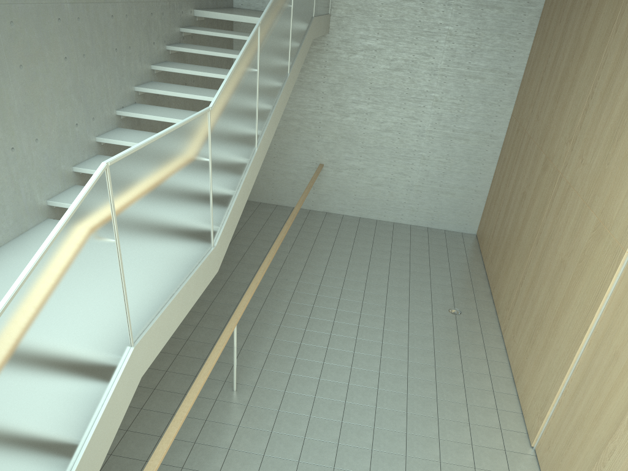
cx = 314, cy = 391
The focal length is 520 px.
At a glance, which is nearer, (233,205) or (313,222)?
(233,205)

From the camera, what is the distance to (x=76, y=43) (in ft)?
14.8

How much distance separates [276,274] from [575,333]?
4.37 meters

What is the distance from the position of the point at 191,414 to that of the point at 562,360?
138 inches

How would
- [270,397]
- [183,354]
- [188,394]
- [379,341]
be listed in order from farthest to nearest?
[379,341] > [183,354] > [270,397] > [188,394]

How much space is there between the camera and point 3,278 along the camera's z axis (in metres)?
3.64

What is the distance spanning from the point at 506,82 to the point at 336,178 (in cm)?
311

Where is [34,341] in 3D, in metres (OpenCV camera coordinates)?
(-1.13, -0.20, 2.10)

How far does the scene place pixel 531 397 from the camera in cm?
539

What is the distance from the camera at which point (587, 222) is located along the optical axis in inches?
186

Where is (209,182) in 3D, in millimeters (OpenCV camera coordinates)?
(-778, -1556, 3878)

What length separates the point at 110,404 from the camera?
283 cm

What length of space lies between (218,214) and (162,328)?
1.32 meters

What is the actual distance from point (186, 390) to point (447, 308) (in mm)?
3935

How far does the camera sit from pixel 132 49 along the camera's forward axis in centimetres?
544

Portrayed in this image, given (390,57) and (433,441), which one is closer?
(433,441)

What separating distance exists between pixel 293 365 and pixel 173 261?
8.50ft

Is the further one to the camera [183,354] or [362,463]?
[183,354]

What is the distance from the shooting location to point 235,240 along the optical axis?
8.52 meters

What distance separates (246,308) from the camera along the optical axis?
22.3 feet

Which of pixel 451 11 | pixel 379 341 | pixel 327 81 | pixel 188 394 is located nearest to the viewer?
pixel 188 394

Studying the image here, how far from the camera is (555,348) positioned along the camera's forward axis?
4.97 m

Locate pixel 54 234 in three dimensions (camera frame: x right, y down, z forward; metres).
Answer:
(-1.05, -0.63, 2.10)
